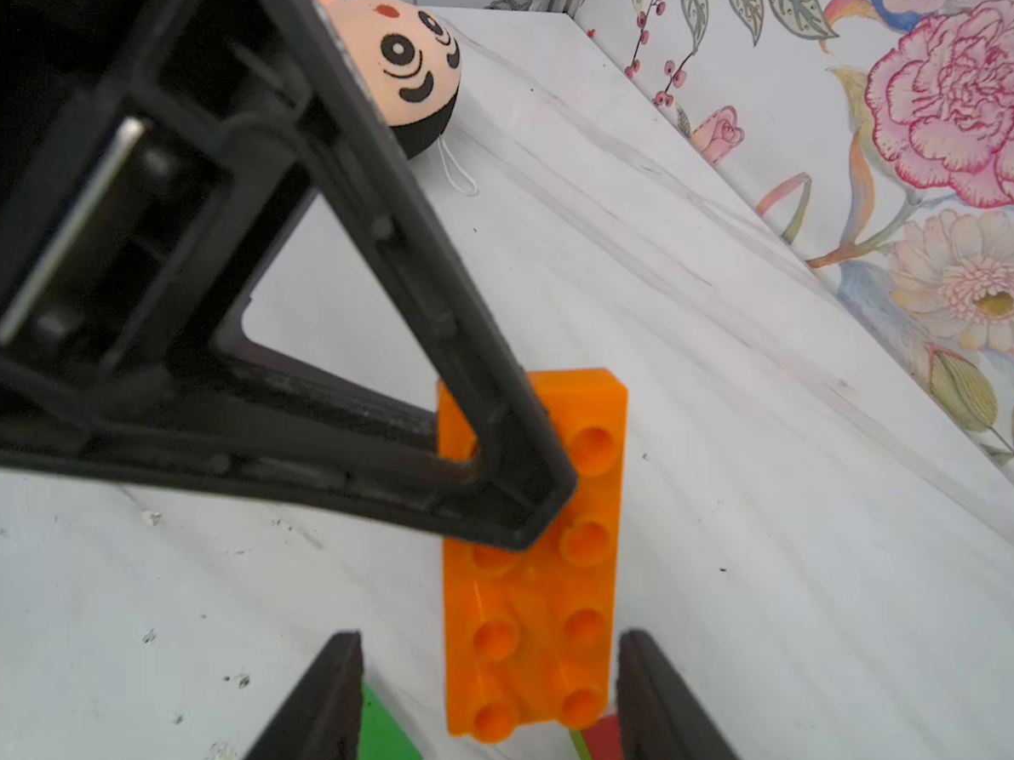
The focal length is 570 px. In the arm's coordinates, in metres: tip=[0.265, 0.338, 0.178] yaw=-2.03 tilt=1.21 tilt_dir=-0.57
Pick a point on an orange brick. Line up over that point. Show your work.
Orange brick: pixel (527, 605)
Spot straight below the gripper: (492, 674)
Error right in the image ≈ 0.002 m
Error up in the image ≈ 0.007 m
Image right, in the arm's axes = (cos(yaw), sin(yaw)) = (cos(-2.03), sin(-2.03)) = (-0.443, -0.896)
Image up, in the arm's axes = (-sin(yaw), cos(yaw)) = (0.896, -0.443)
Move = error right × image right + error up × image up = 0.002 × (-0.443, -0.896) + 0.007 × (0.896, -0.443) = (0.005, -0.005) m
Target = tip + move = (0.265, 0.338) + (0.005, -0.005) = (0.270, 0.333) m
Distance to move = √(0.005² + (-0.005)²) = 0.007 m
Lined up before moving (within 0.02 m)? 0.007 < 0.02, so yes
